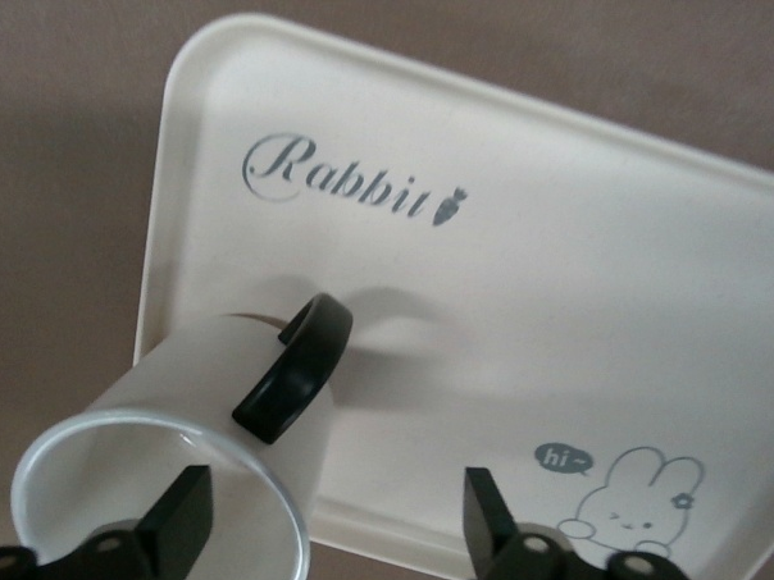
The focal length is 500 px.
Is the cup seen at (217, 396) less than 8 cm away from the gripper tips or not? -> yes
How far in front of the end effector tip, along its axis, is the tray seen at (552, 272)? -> about 4.1 cm
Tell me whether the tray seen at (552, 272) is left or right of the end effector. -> right
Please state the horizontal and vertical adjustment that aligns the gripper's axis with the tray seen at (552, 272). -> right 8.4 cm, then up 7.5 cm
